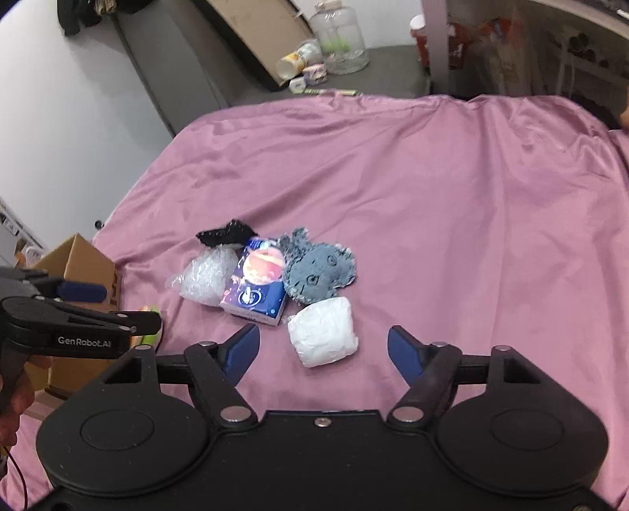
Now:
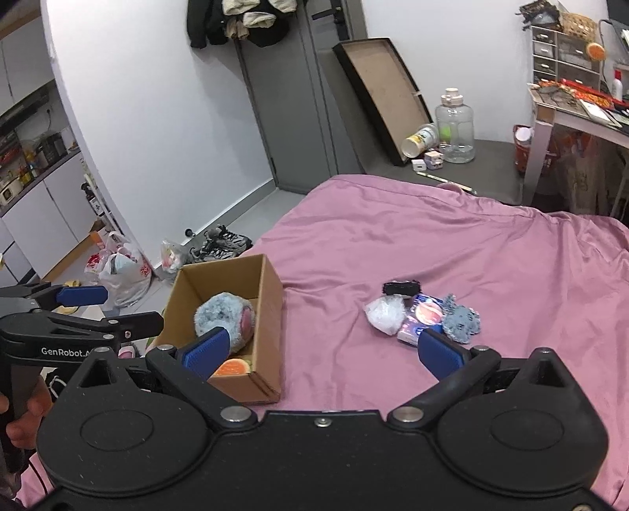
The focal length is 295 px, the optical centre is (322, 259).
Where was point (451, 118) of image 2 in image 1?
[329, 24]
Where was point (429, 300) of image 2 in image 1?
[266, 244]
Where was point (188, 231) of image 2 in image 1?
[97, 223]
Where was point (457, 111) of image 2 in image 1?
[335, 14]
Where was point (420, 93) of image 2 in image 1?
[301, 13]
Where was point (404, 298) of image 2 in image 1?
[233, 248]
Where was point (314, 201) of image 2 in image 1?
[166, 153]
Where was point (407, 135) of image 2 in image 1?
[282, 55]
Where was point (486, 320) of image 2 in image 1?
[364, 260]
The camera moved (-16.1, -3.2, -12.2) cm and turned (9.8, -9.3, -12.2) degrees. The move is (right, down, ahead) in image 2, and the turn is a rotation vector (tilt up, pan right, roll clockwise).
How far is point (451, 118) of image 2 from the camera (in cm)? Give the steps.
In image 1: (329, 24)
Lens distortion: too large to triangulate
Depth by eye ≈ 74.2 cm
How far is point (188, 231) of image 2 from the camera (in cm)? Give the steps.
In image 1: (97, 223)
Lens distortion: too large to triangulate
Depth by eye ≈ 144.9 cm
